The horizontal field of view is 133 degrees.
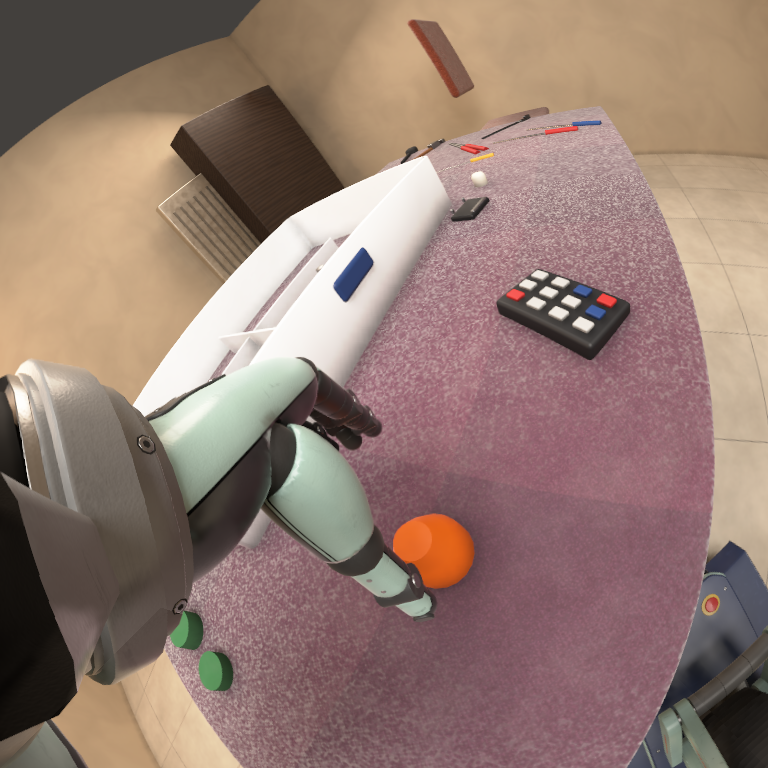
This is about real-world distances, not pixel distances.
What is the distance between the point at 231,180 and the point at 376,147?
5.265 feet

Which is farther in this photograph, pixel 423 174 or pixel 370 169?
pixel 370 169

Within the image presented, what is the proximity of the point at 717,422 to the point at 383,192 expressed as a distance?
46.62 inches

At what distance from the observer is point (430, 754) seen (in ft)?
0.401

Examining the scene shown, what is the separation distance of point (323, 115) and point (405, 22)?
136.2cm

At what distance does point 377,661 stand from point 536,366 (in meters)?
0.289

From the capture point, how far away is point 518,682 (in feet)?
0.455

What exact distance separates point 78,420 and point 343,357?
38.5 cm

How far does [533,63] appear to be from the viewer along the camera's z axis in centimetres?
149.2

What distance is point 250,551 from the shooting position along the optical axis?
1.066 ft

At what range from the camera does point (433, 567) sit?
18.9cm

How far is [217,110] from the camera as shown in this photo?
1.743m

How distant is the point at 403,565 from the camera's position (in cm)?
11.6

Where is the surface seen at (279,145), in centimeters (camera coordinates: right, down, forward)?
(-90.5, -206.5, 224.4)

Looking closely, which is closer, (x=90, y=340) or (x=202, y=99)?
(x=90, y=340)

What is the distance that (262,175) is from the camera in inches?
85.94

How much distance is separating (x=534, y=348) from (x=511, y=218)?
29.8 cm

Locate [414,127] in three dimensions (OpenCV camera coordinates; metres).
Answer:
(0.287, -2.414, 2.450)

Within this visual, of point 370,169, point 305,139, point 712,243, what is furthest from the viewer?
point 370,169

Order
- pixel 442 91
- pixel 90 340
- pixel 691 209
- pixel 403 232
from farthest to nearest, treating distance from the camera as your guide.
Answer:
pixel 442 91
pixel 90 340
pixel 691 209
pixel 403 232

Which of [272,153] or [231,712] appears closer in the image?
[231,712]

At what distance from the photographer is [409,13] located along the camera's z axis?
56.48 inches

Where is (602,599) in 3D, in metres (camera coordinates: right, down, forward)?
(0.140, 0.138, 0.147)
